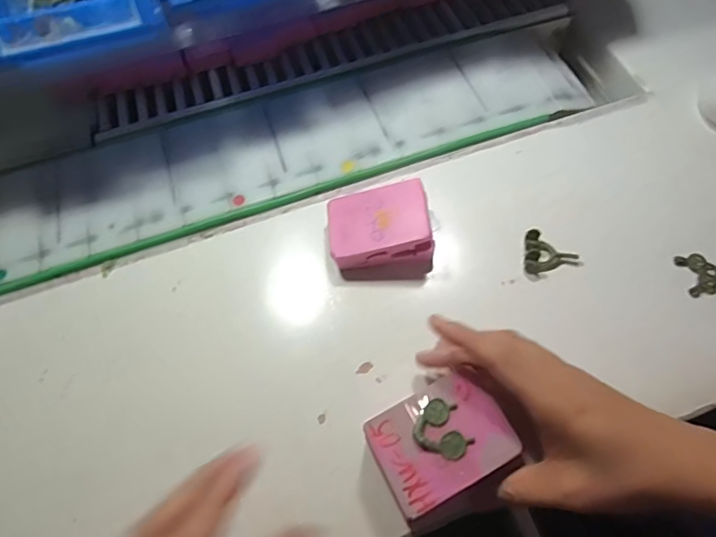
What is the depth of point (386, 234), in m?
0.38
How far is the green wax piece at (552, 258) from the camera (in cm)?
39.4
